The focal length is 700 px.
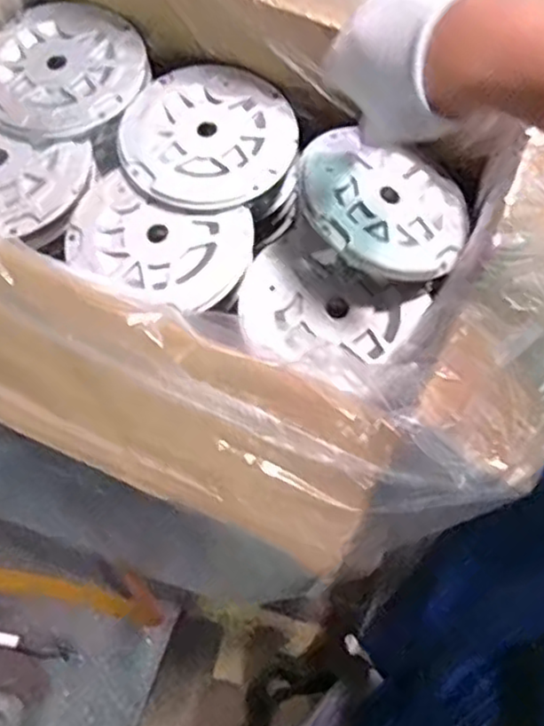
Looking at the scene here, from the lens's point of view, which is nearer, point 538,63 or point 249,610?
point 538,63

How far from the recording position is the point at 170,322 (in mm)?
433

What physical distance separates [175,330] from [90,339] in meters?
0.06

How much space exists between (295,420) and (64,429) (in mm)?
167

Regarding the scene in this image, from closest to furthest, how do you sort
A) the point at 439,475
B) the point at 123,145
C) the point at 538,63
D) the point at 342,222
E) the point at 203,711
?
the point at 538,63
the point at 439,475
the point at 342,222
the point at 123,145
the point at 203,711

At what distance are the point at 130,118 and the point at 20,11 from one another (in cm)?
14.6

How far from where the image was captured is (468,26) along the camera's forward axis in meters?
0.32

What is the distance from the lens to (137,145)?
54.2 centimetres

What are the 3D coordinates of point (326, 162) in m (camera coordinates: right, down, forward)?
(0.040, -0.147, 0.513)

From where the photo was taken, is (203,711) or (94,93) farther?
(203,711)

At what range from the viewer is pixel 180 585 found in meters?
1.10

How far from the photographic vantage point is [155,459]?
472 millimetres

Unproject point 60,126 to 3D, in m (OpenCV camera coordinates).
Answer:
(-0.163, -0.183, 0.546)

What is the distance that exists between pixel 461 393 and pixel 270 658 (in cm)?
83.3

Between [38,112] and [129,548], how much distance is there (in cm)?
72.1

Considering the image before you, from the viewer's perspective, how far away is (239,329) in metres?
0.50

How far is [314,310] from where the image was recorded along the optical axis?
507 mm

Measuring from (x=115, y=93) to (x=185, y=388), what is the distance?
0.861 ft

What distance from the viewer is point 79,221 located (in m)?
0.54

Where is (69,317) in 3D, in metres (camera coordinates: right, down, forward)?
(-0.126, -0.029, 0.443)

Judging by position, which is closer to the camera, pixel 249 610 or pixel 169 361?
pixel 169 361

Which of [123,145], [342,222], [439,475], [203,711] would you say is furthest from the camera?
[203,711]

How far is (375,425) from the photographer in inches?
16.25
